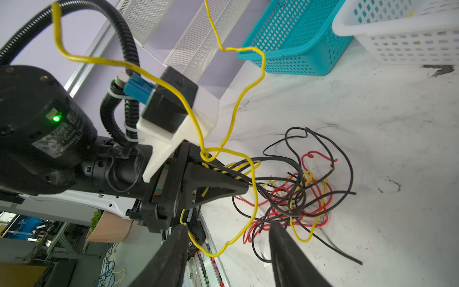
teleop check: sideways distance from claw to the white basket @ (396, 40) (mm)? No need to be exact. Answer: right by 215
How far is it, along the gripper's heading, from the fingertips to the white basket @ (396, 40) (mm)? No need to be exact. Digits only. Answer: 167
image from the wrist: is it up or down to get on the white basket @ (396, 40) Answer: up
